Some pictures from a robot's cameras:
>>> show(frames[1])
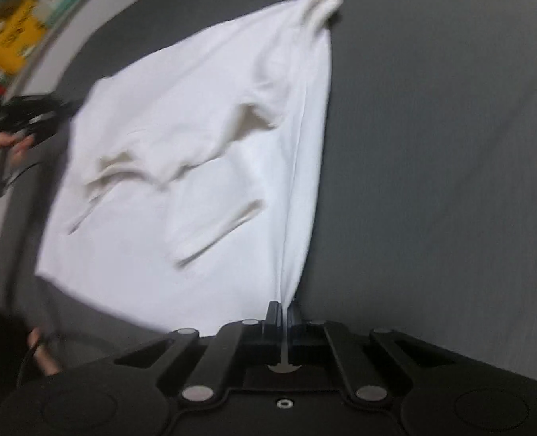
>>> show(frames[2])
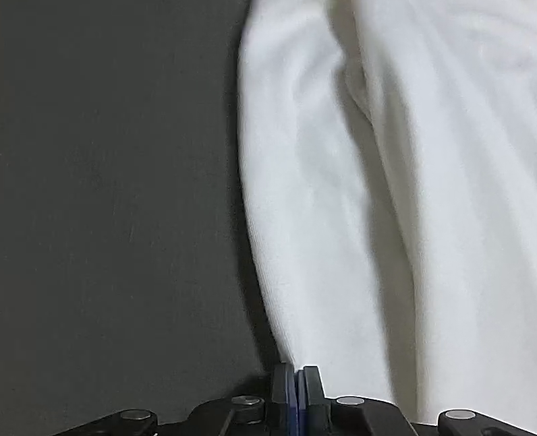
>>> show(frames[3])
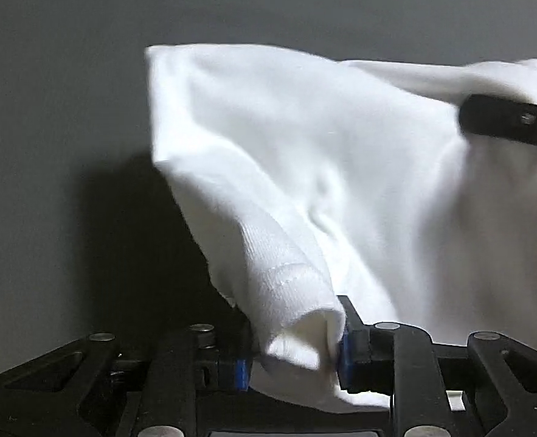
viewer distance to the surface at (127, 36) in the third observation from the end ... 40.9cm.
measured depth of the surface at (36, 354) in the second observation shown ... 16.0cm.
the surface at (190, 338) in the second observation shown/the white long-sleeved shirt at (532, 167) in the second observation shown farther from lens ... The white long-sleeved shirt at (532, 167) in the second observation shown.
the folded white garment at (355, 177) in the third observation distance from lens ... 19.8cm.
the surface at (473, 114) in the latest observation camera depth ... 20.0cm.
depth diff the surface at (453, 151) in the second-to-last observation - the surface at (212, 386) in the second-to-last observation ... 6.1cm.
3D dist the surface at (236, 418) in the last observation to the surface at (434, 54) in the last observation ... 34.5cm.
